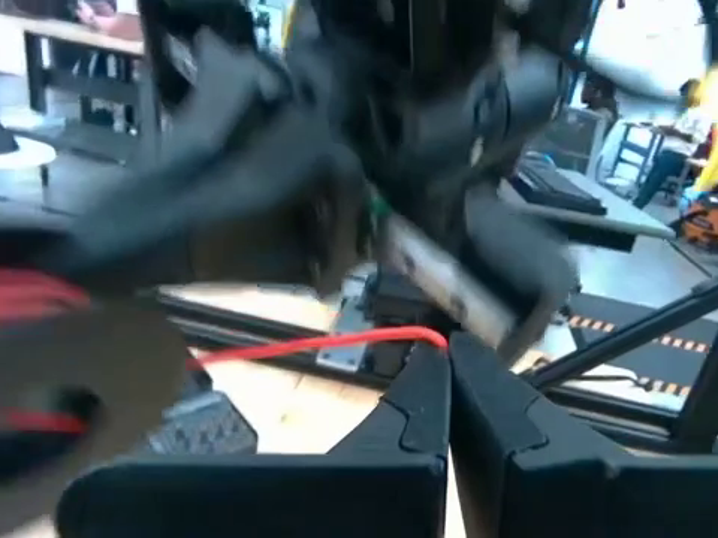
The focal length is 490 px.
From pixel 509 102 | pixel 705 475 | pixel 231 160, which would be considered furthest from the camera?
pixel 509 102

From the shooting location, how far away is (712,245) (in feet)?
13.648

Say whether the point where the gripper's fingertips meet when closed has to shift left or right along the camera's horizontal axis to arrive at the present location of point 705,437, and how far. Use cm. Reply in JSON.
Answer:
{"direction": "right", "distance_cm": 36.7}

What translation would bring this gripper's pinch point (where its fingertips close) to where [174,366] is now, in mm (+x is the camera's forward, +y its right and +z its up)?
(20, -67, -5)

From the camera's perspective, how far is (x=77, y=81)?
310.5 cm

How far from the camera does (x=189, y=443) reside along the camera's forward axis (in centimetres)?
43.5

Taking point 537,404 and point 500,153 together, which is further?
point 500,153

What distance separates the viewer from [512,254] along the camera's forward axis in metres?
0.138

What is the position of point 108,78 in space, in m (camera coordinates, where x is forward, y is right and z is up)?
(3.088, -1.511, 1.158)

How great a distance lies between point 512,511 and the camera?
60 millimetres

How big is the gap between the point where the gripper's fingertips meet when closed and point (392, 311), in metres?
0.418

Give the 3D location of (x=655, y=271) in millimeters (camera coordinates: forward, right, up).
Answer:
(3517, 2287, -17)

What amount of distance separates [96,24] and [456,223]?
9.456 feet

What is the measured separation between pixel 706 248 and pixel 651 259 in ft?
3.095

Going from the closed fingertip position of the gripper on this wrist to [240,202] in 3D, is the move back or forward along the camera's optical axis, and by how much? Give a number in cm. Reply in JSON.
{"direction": "forward", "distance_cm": 2.2}

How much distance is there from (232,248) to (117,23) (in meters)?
2.809

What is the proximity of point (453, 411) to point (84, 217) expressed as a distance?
10.2 cm

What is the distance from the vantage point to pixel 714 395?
1.590 ft

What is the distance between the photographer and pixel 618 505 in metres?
0.037

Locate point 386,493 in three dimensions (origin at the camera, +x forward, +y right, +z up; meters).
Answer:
(0.034, 0.002, -0.016)

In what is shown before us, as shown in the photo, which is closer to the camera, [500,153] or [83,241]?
[83,241]

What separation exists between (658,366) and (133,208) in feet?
8.404

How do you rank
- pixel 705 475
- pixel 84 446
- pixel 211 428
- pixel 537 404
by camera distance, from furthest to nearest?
pixel 211 428 → pixel 84 446 → pixel 537 404 → pixel 705 475

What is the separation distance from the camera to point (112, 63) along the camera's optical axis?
10.141 feet

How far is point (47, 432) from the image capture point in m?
0.115

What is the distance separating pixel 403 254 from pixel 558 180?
95.4cm

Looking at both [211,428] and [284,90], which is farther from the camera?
[211,428]
